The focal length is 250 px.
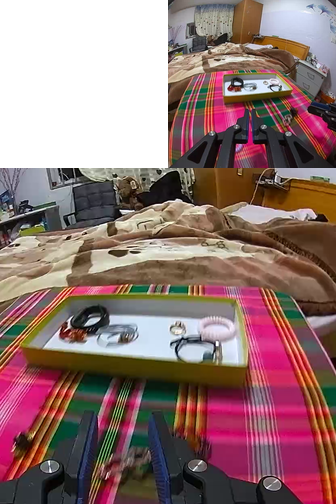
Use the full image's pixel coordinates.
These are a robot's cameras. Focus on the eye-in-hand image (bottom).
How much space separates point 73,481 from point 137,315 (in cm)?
33.9

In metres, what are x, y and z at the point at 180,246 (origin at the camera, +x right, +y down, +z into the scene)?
(0.061, -0.359, 0.955)

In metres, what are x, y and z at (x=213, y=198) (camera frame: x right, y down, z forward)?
(0.438, -1.172, 1.873)

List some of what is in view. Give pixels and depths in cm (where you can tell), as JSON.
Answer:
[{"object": "blurred beaded bracelet", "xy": [127, 463]}, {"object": "yellow-green tray", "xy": [135, 364], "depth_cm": 26.6}]

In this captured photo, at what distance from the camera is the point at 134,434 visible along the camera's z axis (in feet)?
0.71

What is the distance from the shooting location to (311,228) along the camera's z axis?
2.554ft

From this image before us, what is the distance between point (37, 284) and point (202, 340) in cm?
62.7

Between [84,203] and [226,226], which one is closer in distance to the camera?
[226,226]

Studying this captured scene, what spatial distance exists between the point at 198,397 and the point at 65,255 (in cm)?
89.0

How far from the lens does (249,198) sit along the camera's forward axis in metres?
1.79

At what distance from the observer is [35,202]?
2202 mm

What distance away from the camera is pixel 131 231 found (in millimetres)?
1255

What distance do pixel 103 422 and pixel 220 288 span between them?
1.148 ft

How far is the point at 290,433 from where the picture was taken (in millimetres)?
211

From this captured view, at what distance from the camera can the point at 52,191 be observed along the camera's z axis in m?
2.21

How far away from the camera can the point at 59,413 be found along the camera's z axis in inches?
9.25

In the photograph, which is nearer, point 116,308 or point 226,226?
point 116,308
